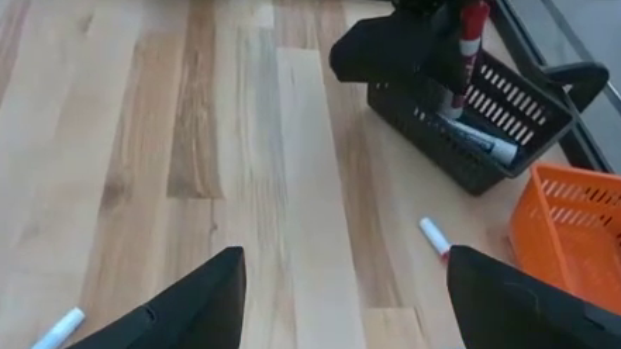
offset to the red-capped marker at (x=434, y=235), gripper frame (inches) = right 3.4 / down 4.0 / forward 8.2
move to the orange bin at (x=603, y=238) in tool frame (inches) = right 9.2 / down 4.6 / forward 9.2
